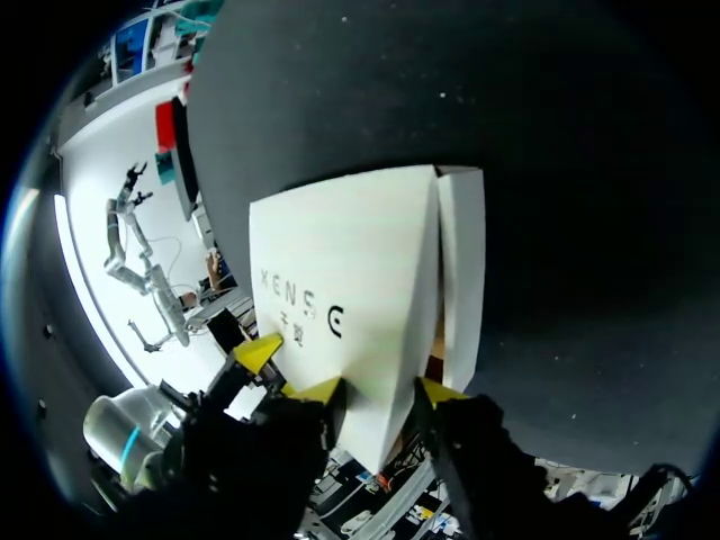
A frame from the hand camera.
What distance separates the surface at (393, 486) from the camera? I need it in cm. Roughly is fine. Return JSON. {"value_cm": 104}
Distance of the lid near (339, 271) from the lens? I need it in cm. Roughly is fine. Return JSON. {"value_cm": 11}
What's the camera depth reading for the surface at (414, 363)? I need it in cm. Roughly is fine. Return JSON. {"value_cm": 10}
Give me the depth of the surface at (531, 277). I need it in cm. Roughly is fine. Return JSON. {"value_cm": 10}
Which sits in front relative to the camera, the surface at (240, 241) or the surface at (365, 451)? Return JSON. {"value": "surface at (365, 451)"}
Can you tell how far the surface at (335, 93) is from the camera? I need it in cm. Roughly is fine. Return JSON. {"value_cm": 11}
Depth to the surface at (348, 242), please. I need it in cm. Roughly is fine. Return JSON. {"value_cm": 10}
